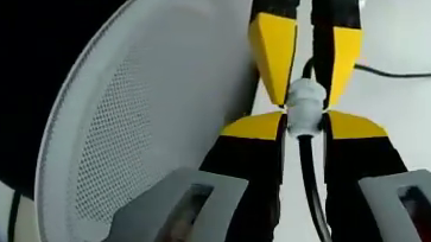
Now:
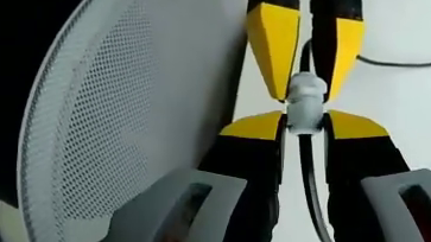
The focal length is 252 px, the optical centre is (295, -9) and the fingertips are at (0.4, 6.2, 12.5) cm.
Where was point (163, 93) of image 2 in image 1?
[180, 104]
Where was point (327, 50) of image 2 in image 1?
[328, 58]
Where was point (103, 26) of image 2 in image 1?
[124, 46]
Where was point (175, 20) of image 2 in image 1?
[193, 39]
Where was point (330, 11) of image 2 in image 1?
[329, 21]
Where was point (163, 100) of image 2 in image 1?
[180, 110]
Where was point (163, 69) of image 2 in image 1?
[181, 83]
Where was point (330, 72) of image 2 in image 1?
[330, 79]
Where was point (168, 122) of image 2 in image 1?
[184, 131]
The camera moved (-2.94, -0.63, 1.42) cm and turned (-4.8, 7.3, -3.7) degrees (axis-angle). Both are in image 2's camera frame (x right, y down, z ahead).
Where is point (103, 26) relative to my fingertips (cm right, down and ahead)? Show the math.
Match in image 1: (124, 46)
Lens distortion: too large to triangulate
Estimated depth ≈ 17.1 cm
Right of the camera ≈ -16.7 cm
Down from the camera ≈ 3.0 cm
Offset = (right, down, depth) - fingertips = (-16.7, 3.0, 17.1) - (0.4, 6.2, 12.5) = (-17.1, -3.2, 4.6) cm
Is that point where the fingertips would close? no
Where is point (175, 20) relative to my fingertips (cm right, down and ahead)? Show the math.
Match in image 1: (193, 39)
Lens distortion: too large to triangulate
Estimated depth ≈ 25.6 cm
Right of the camera ≈ -13.4 cm
Down from the camera ≈ 3.2 cm
Offset = (right, down, depth) - fingertips = (-13.4, 3.2, 25.6) - (0.4, 6.2, 12.5) = (-13.8, -3.0, 13.1) cm
Is that point where the fingertips would close? no
